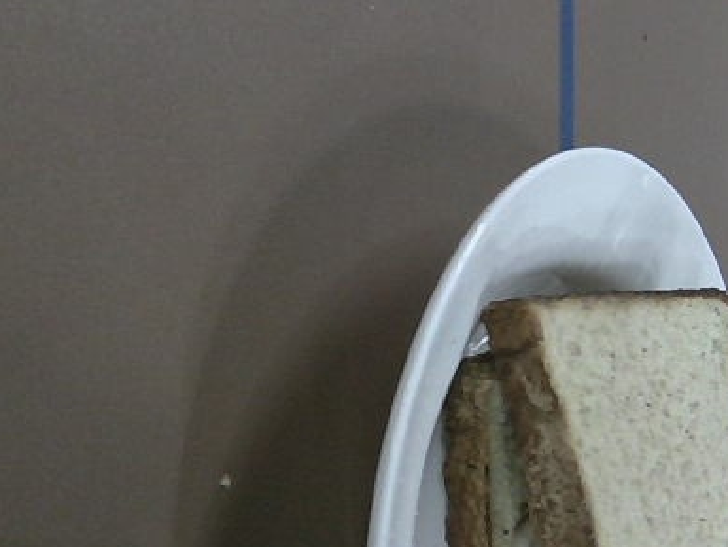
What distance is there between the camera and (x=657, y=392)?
231 mm

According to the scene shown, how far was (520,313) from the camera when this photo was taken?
20.3cm

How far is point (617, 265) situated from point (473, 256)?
0.096m

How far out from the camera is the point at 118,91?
0.169 m

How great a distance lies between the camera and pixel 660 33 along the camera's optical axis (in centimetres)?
37.7

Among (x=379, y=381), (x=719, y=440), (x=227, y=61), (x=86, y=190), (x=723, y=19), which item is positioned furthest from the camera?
(x=723, y=19)

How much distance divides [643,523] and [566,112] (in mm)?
150

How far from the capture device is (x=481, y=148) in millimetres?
263

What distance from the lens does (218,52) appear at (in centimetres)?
18.8

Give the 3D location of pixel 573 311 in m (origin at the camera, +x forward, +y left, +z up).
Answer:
(0.212, -0.051, -0.009)

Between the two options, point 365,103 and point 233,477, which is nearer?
point 233,477

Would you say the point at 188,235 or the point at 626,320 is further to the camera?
the point at 626,320

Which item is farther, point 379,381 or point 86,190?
point 379,381

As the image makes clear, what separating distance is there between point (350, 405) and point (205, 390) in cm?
4.4

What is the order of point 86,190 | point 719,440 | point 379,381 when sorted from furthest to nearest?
point 719,440 → point 379,381 → point 86,190

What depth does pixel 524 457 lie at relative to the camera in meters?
0.205

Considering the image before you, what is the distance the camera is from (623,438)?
216 millimetres

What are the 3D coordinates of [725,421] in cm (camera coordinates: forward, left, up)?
(25.5, -10.6, -4.3)

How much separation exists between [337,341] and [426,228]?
0.048 m

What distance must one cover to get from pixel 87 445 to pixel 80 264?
33mm

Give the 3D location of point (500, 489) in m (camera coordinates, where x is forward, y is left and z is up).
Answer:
(0.209, -0.033, -0.052)

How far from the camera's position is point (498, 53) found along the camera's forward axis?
0.274 m

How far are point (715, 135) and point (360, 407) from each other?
28.7cm
